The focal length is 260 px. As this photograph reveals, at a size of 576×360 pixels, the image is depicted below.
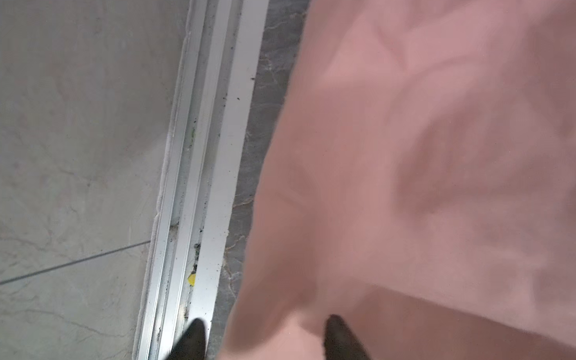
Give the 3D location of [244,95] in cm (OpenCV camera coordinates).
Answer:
(-2.4, -4.3, 14.2)

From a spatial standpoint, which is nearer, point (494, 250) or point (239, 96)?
point (494, 250)

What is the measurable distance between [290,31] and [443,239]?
111 mm

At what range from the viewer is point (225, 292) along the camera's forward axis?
0.461 feet

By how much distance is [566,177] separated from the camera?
93mm

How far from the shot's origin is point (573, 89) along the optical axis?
3.63 inches

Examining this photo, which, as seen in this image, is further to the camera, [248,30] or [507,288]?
[248,30]

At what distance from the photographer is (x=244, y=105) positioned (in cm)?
14.2

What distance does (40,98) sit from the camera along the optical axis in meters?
0.12

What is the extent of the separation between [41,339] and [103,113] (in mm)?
126

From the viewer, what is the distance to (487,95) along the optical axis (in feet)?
0.32

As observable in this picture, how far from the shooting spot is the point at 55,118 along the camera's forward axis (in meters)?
0.12

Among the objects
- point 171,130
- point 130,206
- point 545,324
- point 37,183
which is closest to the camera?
point 545,324

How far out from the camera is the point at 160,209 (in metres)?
0.21

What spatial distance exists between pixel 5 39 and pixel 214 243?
0.407 ft

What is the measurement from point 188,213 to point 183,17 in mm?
139

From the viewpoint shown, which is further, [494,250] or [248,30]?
[248,30]

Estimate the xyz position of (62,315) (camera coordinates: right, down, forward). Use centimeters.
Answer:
(-13.6, 7.6, 14.5)

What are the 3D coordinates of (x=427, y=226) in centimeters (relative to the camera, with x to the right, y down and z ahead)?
(5.1, 1.6, 10.4)

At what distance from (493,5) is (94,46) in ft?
0.59

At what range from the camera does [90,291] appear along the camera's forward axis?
0.16m

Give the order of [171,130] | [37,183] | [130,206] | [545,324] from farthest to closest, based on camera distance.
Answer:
[171,130]
[130,206]
[37,183]
[545,324]

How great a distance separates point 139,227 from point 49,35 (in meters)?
0.12
